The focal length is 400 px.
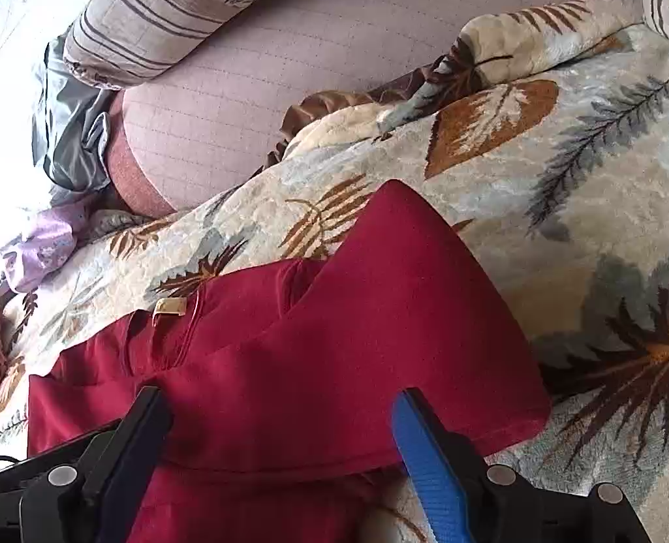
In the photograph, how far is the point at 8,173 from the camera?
23.88 inches

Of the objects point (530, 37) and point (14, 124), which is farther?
point (14, 124)

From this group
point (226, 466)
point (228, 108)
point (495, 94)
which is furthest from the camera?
point (228, 108)

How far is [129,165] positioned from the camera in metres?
0.529

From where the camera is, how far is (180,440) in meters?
0.234

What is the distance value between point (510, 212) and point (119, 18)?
0.431 meters

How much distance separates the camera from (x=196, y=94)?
46.6cm

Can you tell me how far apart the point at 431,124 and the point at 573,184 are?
158 millimetres

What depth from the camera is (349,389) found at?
199 mm

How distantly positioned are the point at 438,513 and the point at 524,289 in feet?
0.548

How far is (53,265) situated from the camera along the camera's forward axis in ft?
1.810

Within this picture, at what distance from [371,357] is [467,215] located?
0.450 feet

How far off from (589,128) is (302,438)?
0.311 m

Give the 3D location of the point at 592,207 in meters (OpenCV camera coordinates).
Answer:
(0.168, -0.043, 0.219)

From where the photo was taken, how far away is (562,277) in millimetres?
206

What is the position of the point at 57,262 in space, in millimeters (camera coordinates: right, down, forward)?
(-456, -21, 555)

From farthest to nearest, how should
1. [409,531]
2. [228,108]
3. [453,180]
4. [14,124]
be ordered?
[14,124], [228,108], [453,180], [409,531]

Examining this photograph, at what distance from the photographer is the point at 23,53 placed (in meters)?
0.597

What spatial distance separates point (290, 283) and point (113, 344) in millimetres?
216

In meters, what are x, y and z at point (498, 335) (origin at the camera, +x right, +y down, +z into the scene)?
(0.072, 0.027, 0.163)

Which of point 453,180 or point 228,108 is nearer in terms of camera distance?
point 453,180

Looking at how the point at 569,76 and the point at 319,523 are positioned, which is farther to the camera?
the point at 569,76

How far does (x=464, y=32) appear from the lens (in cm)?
33.2
